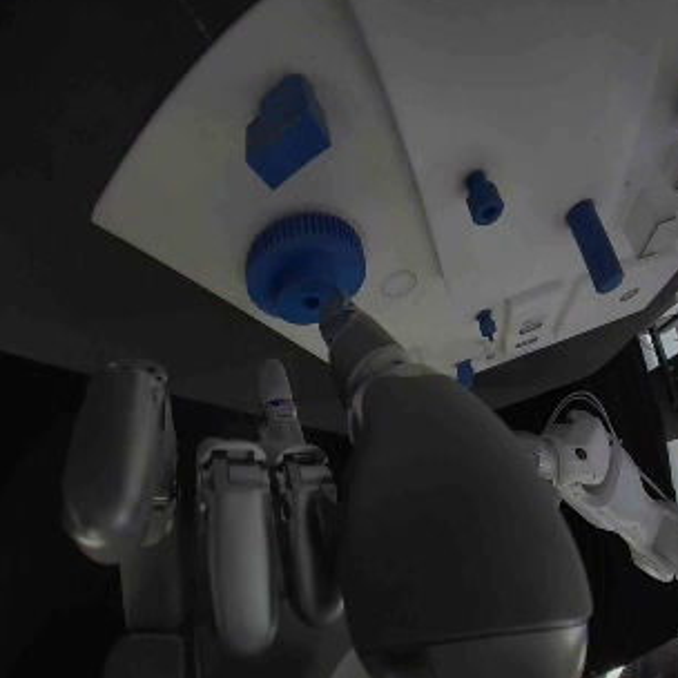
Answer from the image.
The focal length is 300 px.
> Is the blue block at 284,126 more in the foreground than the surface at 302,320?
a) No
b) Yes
b)
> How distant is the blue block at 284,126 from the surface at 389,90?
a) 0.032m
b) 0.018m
a)
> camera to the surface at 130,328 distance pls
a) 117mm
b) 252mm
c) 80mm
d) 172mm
d)
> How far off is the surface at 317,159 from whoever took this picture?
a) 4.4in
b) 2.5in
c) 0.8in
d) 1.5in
a)
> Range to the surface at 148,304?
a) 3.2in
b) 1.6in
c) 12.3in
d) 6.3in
d)
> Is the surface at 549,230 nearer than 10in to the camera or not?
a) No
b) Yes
b)
